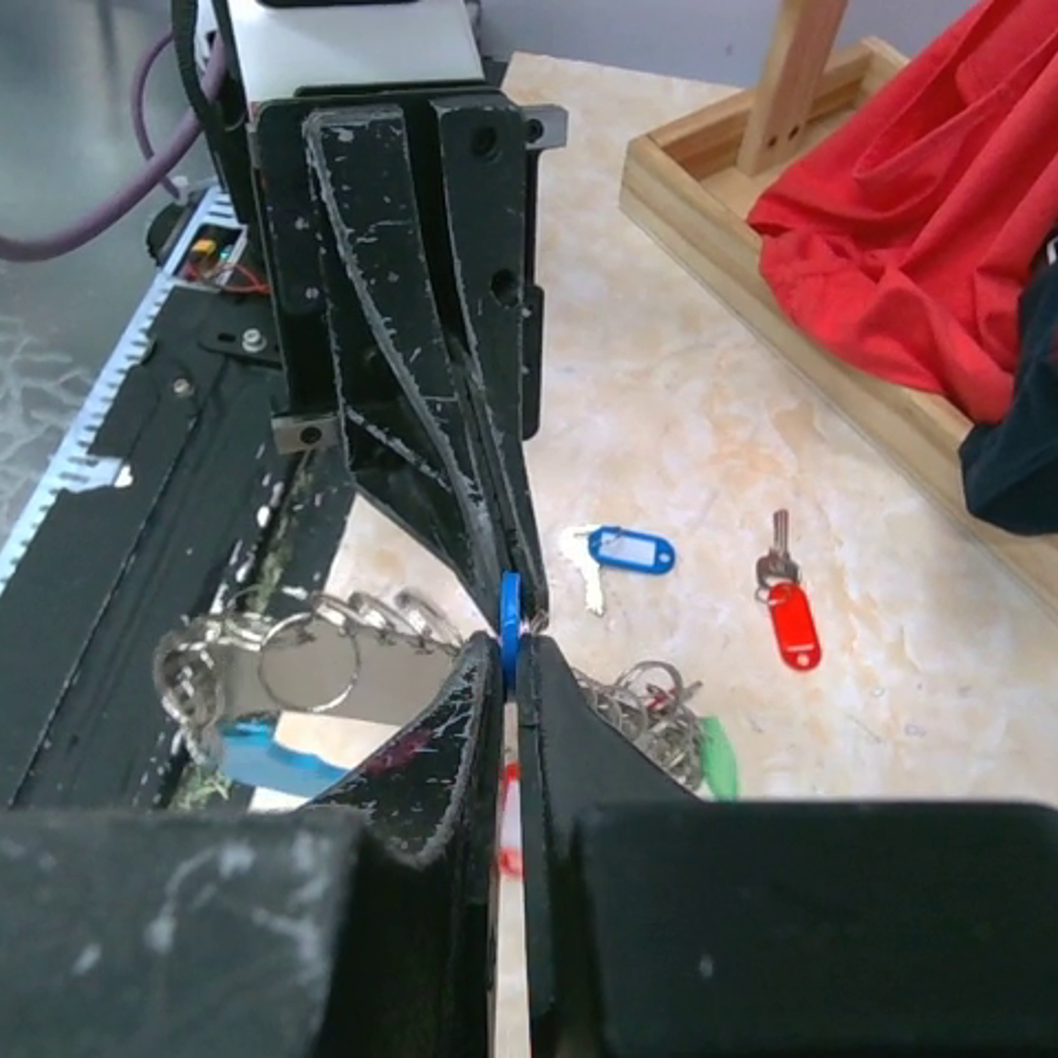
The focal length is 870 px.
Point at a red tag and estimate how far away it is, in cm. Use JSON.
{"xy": [794, 627], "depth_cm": 45.4}
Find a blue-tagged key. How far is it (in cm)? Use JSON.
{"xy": [622, 549], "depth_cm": 47.0}
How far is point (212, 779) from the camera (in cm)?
41.5
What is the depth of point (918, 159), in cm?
45.3
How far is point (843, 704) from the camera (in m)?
0.437
